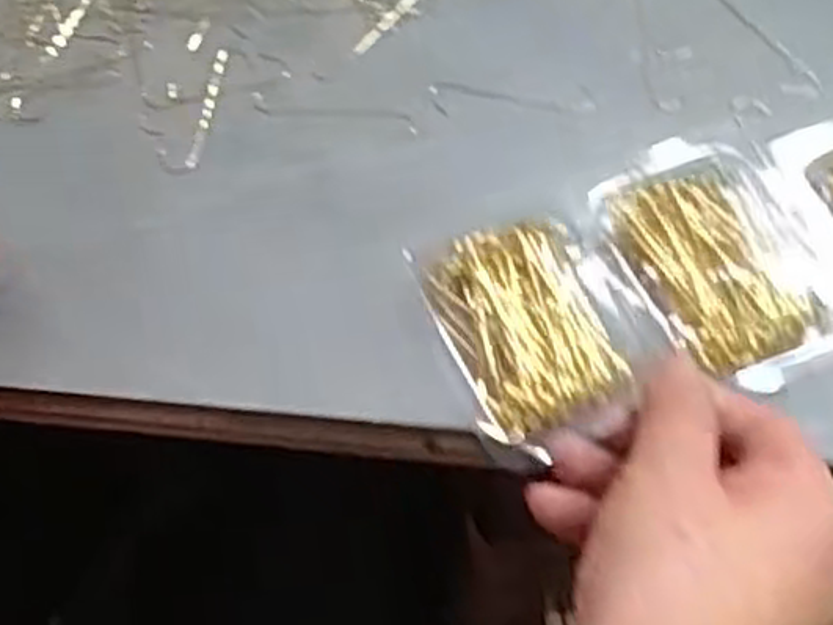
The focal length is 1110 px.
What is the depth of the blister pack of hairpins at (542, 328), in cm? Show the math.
Edges: (453, 239), (548, 465)
Real size ≈ 8.2 cm
Apparent size = √((548 − 453)² + (465 − 239)²) = 245 px
Depth = focal length × real size ÷ apparent size = 1110 × 8.2 ÷ 245 = 37.2 cm
